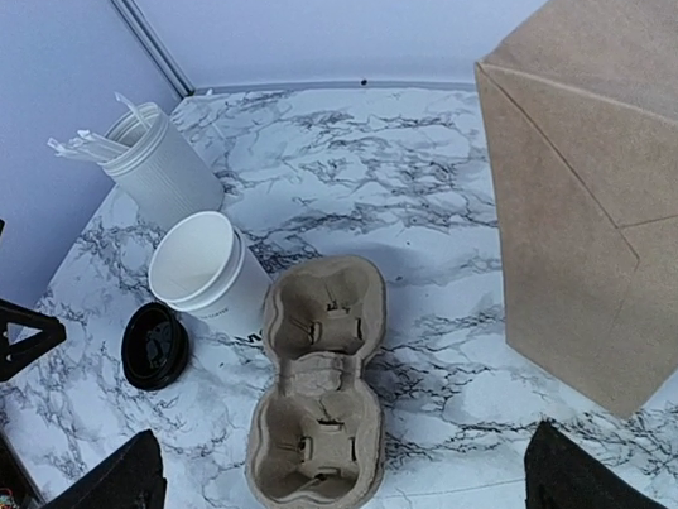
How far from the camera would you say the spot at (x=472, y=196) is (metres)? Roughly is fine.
I'd estimate 0.43 m.
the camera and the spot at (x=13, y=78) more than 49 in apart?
no
